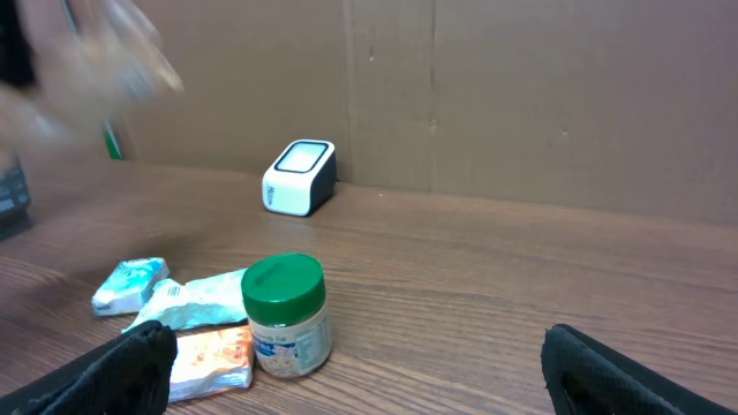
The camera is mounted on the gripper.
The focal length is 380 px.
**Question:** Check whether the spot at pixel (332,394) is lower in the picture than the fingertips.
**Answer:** yes

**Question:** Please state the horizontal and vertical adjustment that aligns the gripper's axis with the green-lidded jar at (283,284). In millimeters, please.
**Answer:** 66 left, then 105 down

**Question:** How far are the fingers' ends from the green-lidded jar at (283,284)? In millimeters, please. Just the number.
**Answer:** 209

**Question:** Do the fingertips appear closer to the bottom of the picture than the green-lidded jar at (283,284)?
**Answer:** yes

